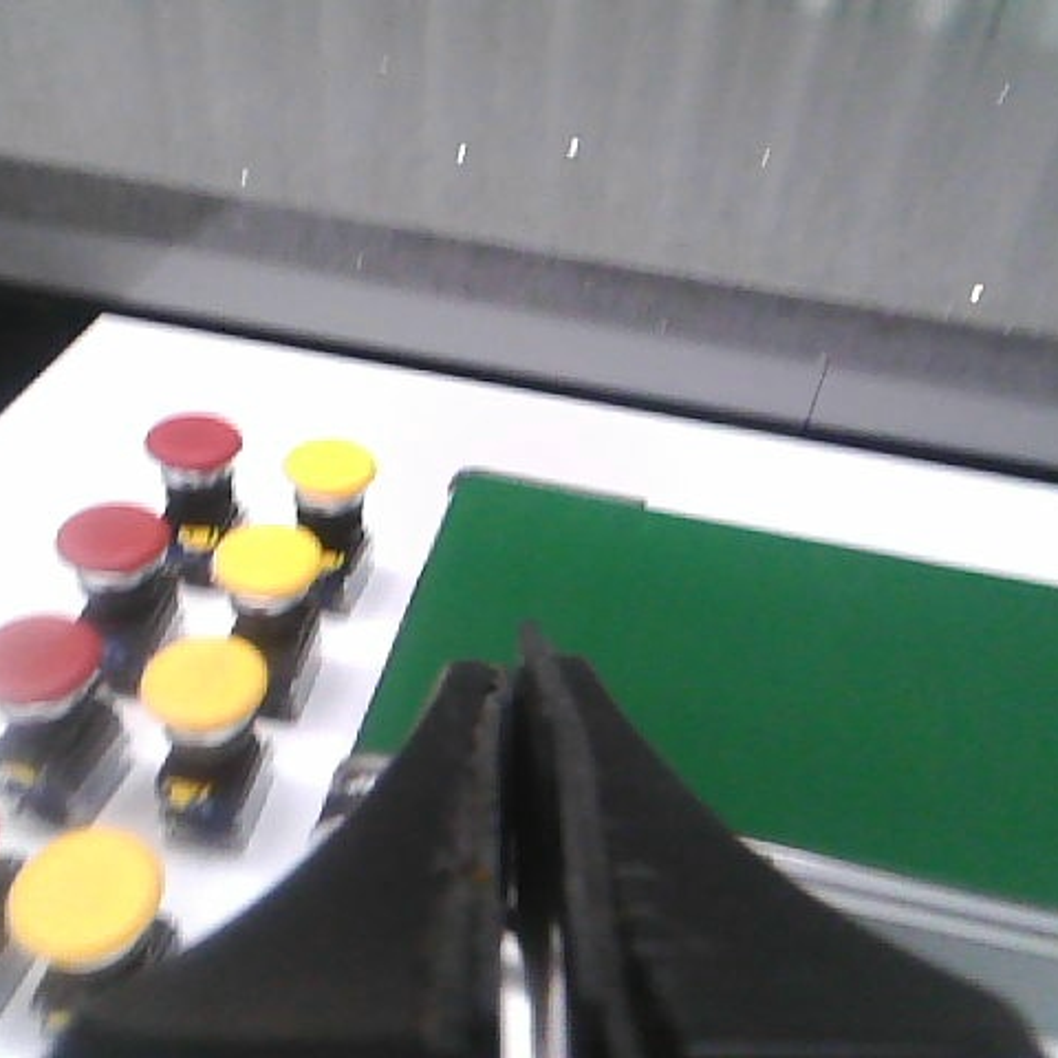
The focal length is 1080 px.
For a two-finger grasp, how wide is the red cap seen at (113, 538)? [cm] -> About 3.8 centimetres, judging by the image.
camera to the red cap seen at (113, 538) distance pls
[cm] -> 39.1 centimetres or so.
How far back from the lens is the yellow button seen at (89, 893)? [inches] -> Around 11.3 inches.
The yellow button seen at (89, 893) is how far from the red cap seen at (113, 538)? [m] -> ~0.140 metres
